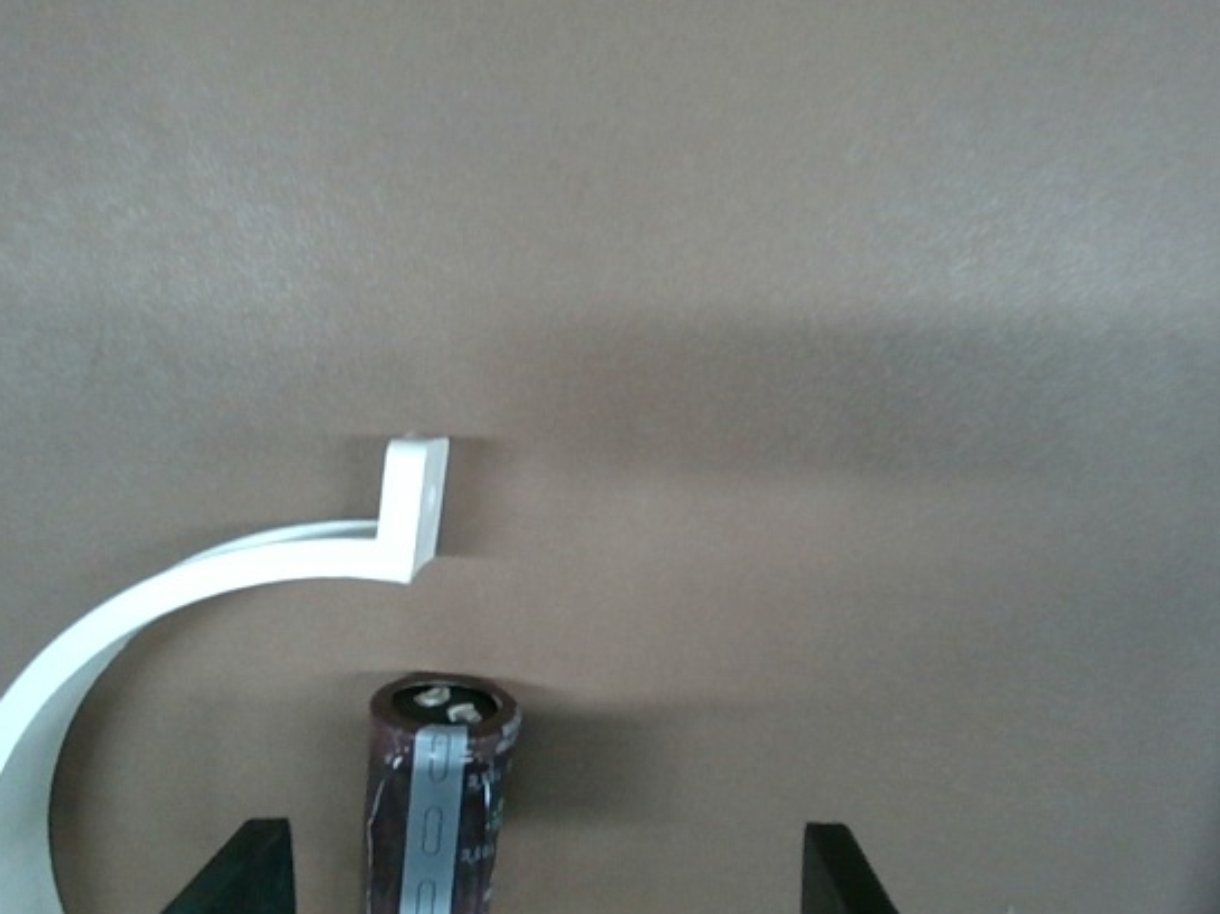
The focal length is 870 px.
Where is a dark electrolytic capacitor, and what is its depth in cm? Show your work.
Pixel: (443, 729)
Opposite edges: (365, 836), (495, 844)
Size in pixels = √((495 - 365)² + (844 - 836)²) = 130 px
Physical size ≈ 2.5 cm
Depth = focal length · physical size / size in pixels = 870 · 2.5 / 130 = 16.7 cm
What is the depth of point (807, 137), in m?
0.165
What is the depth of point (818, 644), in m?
0.191
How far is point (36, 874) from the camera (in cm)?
18.8
